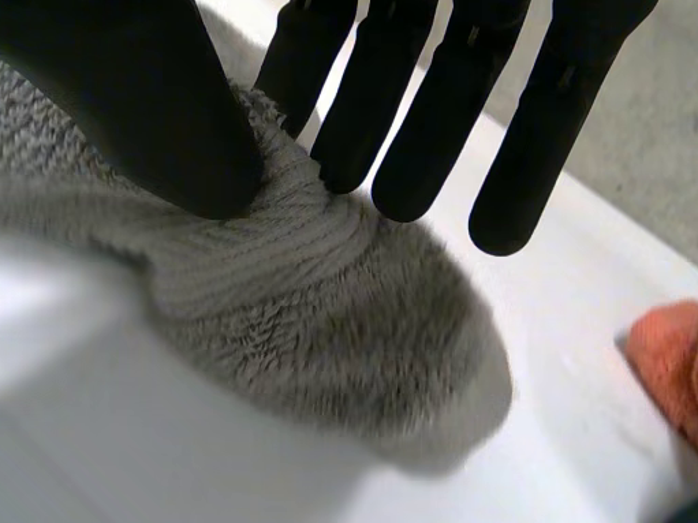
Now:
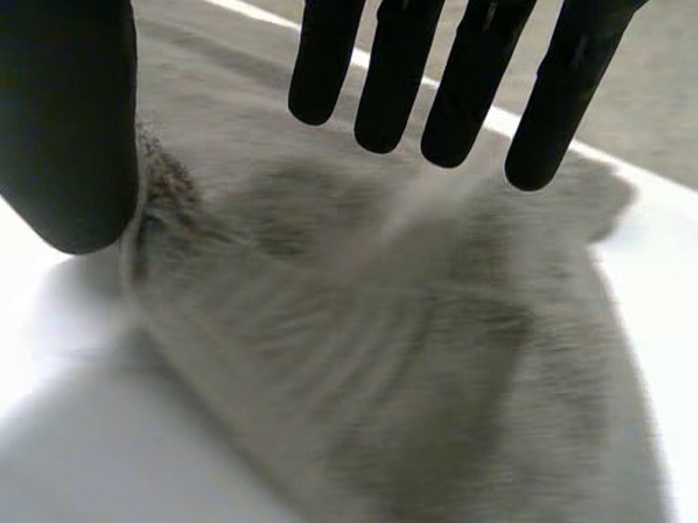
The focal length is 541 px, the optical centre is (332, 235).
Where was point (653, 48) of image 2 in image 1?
[637, 87]
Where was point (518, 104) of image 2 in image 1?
[503, 117]
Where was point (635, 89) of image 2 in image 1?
[613, 122]
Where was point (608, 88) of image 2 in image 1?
[588, 115]
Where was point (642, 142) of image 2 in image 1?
[608, 174]
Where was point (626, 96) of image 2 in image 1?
[603, 127]
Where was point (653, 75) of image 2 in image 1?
[631, 113]
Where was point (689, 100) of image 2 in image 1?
[659, 143]
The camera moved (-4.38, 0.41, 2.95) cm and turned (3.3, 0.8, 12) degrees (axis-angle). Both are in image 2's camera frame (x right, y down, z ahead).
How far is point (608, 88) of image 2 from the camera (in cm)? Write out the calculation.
Same point in image 1: (588, 115)
Lens distortion: small
Corrected for the turn = (588, 115) rotated by (-3.3, -0.8, -12) degrees = (549, 99)
Shift in x = 549 - 608 = -59 px
Pixels from centre = 549 - 332 = 217 px
Depth = (focal length * move right - pixels from centre * move ahead) / shift = (541 * (-4.38) - 217 * 2.95) / (-59) = (-2369.58 - 640.15) / (-59) = -3009.73 / (-59) = 51.0 cm
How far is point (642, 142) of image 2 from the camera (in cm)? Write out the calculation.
Same point in image 1: (608, 174)
Lens distortion: small
Corrected for the turn = (608, 174) rotated by (-3.3, -0.8, -12) degrees = (581, 151)
Shift in x = 581 - 642 = -61 px
Pixels from centre = 581 - 332 = 249 px
Depth = (focal length * move right - pixels from centre * move ahead) / shift = (541 * (-4.38) - 249 * 2.95) / (-61) = (-2369.58 - 734.55) / (-61) = -3104.13 / (-61) = 50.9 cm
